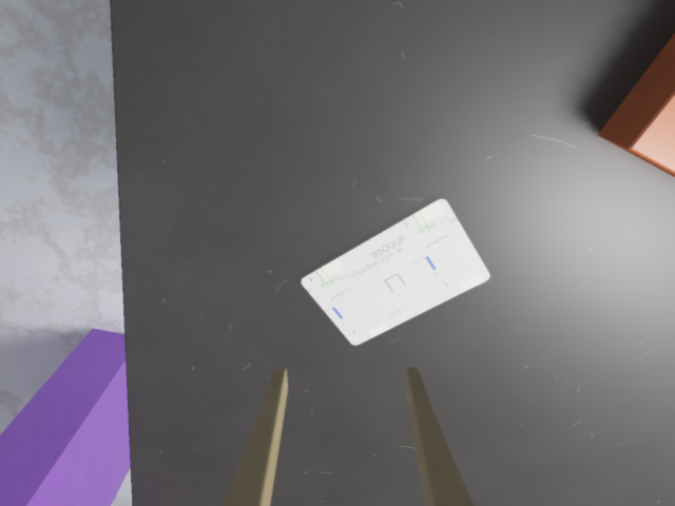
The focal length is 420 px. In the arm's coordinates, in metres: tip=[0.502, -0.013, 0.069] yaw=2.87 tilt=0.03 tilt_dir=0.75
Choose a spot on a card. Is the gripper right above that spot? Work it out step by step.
Card: pixel (398, 273)
Spot straight below the gripper: (348, 220)
Error right in the image ≈ 0.026 m
Error up in the image ≈ -0.030 m
Image right, in the arm's axes = (cos(yaw), sin(yaw)) = (cos(2.87), sin(2.87)) = (-0.963, 0.268)
Image up, in the arm's axes = (-sin(yaw), cos(yaw)) = (-0.268, -0.963)
Move = error right × image right + error up × image up = 0.026 × (-0.963, 0.268) + (-0.030) × (-0.268, -0.963) = (-0.017, 0.036) m
Goal = tip + move = (0.502, -0.013) + (-0.017, 0.036) = (0.485, 0.023) m
Length of the move = √((-0.017)² + 0.036²) = 0.040 m
Lined up (within 0.02 m)? 0.040 ≥ 0.02, so no
